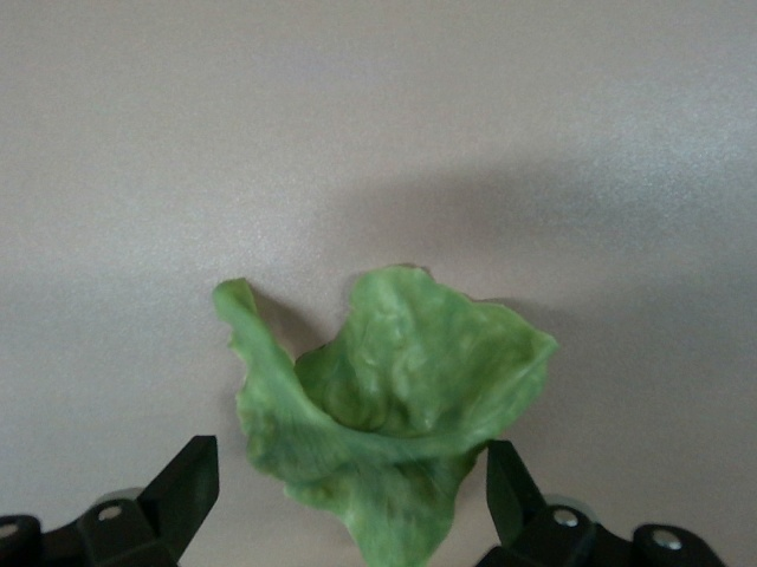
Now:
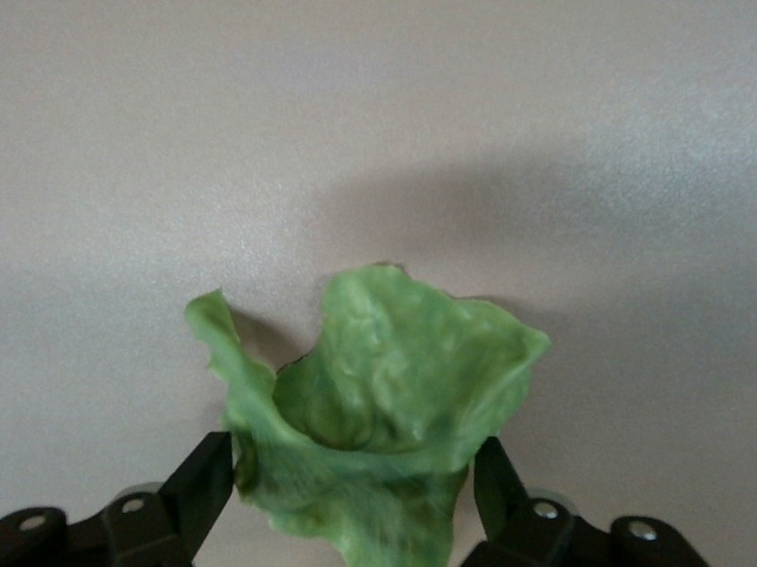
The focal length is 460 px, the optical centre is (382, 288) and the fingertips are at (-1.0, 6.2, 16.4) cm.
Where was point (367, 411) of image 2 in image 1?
[382, 398]
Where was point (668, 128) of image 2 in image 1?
[652, 126]
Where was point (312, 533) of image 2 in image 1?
[322, 504]
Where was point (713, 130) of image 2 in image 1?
[694, 128]
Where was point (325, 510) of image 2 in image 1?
[335, 485]
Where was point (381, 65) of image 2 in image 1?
[387, 68]
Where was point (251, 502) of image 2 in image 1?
[268, 472]
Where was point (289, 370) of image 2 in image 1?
[312, 355]
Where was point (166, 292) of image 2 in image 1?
[187, 278]
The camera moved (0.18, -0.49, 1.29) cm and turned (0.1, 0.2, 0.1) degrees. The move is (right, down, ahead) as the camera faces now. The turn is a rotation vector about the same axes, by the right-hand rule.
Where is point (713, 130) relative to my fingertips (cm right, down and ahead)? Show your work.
Match in image 1: (694, 128)
Lens distortion: small
With the camera's turn undone = (694, 128) rotated by (-0.1, -0.2, -0.1) degrees = (691, 129)
Shift in x = 691 − 713 = -22 px
Pixels from centre = 691 − 382 = 309 px
Depth = (focal length × move right − pixels from centre × move ahead) ÷ shift = (460 × 0.18 − 309 × 1.29) ÷ (-22) = (82.8 − 398.61) ÷ (-22) = -315.81 ÷ (-22) = 14.4 cm
Right of the camera = (x − centre x) × depth ÷ focal length = (713 − 382) × 14.4 ÷ 460 = 10.4 cm
Down from the camera = (y − centre y) × depth ÷ focal length = (130 − 288) × 14.4 ÷ 460 = -4.9 cm
From the fingertips = (right, down, depth) − fingertips = (10.4, -4.9, 14.4) − (-1.0, 6.2, 16.4) = (11.4, -11.1, -2.0) cm
Between the fingers? no
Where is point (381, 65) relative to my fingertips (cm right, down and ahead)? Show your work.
Match in image 1: (387, 68)
Lens distortion: small
With the camera's turn undone = (387, 68) rotated by (-0.1, -0.2, -0.1) degrees = (385, 69)
Shift in x = 385 − 381 = 4 px, too small to triangulate
Depth ≈ 15.1 cm
Right of the camera = (x − centre x) × depth ÷ focal length = (381 − 382) × 15.1 ÷ 460 = 0.0 cm
Down from the camera = (y − centre y) × depth ÷ focal length = (65 − 288) × 15.1 ÷ 460 = -7.3 cm
From the fingertips = (right, down, depth) − fingertips = (0.0, -7.3, 15.1) − (-1.0, 6.2, 16.4) = (1.0, -13.5, -1.3) cm
Between the fingers? no
